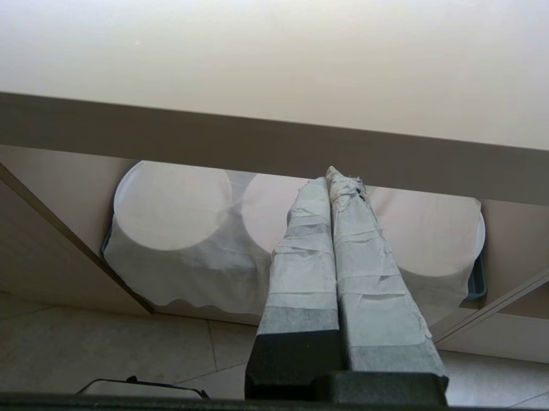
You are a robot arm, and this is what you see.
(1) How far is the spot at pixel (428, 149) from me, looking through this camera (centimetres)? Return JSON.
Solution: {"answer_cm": 33.9}
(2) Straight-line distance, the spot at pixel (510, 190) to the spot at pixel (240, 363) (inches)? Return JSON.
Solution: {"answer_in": 35.8}
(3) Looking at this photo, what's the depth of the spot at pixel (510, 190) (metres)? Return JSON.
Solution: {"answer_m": 0.386}
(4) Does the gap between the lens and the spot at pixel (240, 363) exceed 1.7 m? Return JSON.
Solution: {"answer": false}
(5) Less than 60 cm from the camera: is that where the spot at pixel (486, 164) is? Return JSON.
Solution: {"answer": true}
